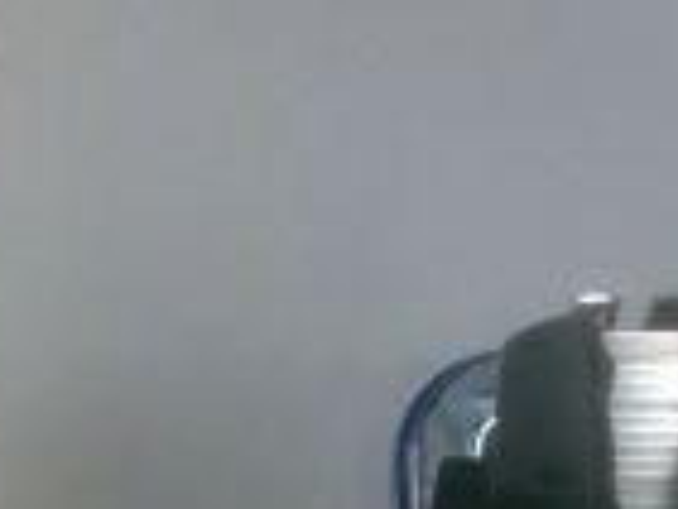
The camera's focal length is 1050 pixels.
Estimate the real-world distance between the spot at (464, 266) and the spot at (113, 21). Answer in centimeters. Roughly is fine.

~7cm.

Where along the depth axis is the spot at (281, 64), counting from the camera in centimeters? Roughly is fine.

~18cm.

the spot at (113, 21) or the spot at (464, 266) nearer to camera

The spot at (464, 266).

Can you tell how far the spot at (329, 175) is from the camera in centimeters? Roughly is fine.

~17cm.

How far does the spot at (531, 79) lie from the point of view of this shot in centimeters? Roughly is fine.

~17cm.

